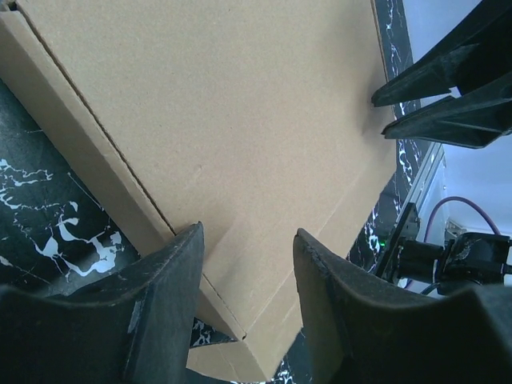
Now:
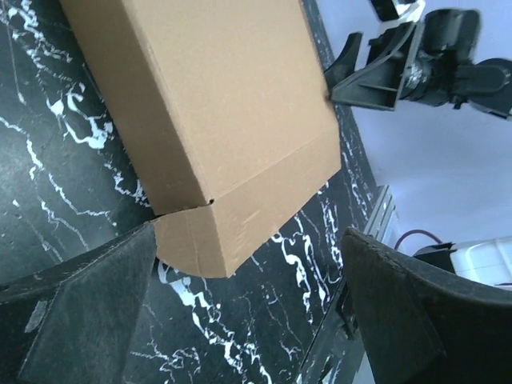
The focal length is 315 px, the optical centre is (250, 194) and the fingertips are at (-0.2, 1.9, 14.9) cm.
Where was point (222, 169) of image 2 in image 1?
[255, 290]
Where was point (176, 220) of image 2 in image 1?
[208, 350]
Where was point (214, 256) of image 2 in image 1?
[252, 371]
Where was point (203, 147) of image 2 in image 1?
[230, 284]
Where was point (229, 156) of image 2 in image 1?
[262, 270]
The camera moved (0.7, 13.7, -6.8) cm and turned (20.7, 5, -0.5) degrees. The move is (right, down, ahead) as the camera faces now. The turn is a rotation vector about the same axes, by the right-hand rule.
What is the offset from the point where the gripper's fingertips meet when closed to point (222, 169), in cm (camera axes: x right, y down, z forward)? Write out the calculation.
Match in image 1: (255, 290)
Lens distortion: small
Without the rotation = (255, 290) rotated by (-20.7, -5, 0.5) degrees = (224, 438)
Parallax in y = 438 - 169 = 269 px
Pixels from centre = 438 - 194 = 244 px
Depth = (focal length × move down - pixels from centre × move ahead) / parallax = (315 × 13.7 - 244 × (-6.8)) / 269 = (4315.5 - (-1659.2)) / 269 = 5974.7 / 269 = 22.2 cm
Right of the camera = (x - centre x) × depth / focal length = (222 - 250) × 22.2 / 315 = -2.0 cm
Down from the camera = (y - centre y) × depth / focal length = (169 - 194) × 22.2 / 315 = -1.8 cm
Offset = (right, down, depth) - fingertips = (-2.0, -1.8, 22.2) - (-0.2, 1.9, 14.9) = (-1.8, -3.7, 7.3) cm
If I closed now, would that point be between the fingertips? no
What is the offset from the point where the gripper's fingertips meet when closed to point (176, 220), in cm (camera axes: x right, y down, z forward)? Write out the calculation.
Match in image 1: (208, 350)
Lens distortion: small
Without the rotation = (208, 350) rotated by (-20.7, -5, 0.5) degrees = (159, 537)
Parallax in y = 537 - 220 = 317 px
Pixels from centre = 537 - 194 = 343 px
Depth = (focal length × move down - pixels from centre × move ahead) / parallax = (315 × 13.7 - 343 × (-6.8)) / 317 = (4315.5 - (-2332.4)) / 317 = 6647.9 / 317 = 21.0 cm
Right of the camera = (x - centre x) × depth / focal length = (176 - 250) × 21.0 / 315 = -4.9 cm
Down from the camera = (y - centre y) × depth / focal length = (220 - 194) × 21.0 / 315 = 1.7 cm
Offset = (right, down, depth) - fingertips = (-4.9, 1.7, 21.0) - (-0.2, 1.9, 14.9) = (-4.7, -0.2, 6.1) cm
If I closed now, would that point be between the fingertips? no
